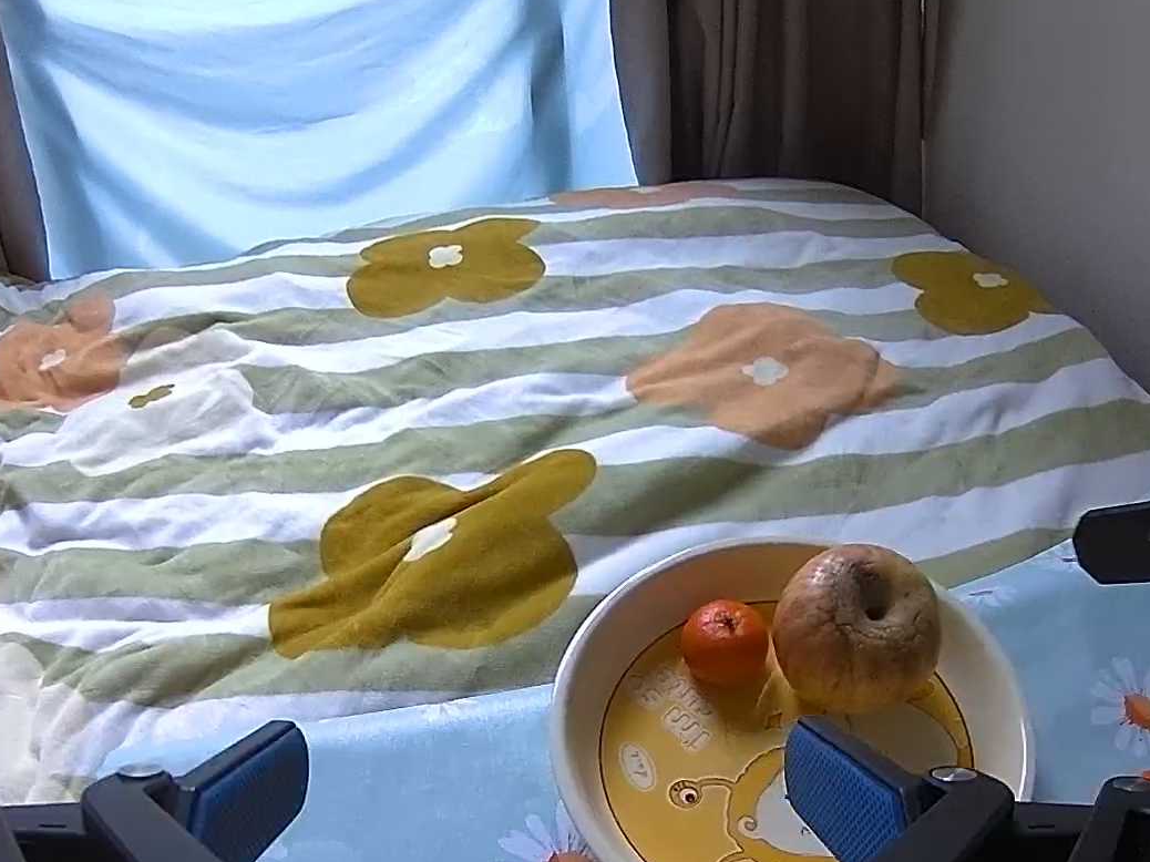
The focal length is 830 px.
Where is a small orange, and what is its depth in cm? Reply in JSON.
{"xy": [721, 637], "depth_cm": 34.2}
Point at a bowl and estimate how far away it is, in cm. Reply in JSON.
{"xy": [666, 768], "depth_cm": 32.9}
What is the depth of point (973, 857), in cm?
7.9
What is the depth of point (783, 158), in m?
1.350
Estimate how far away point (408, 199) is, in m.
1.434
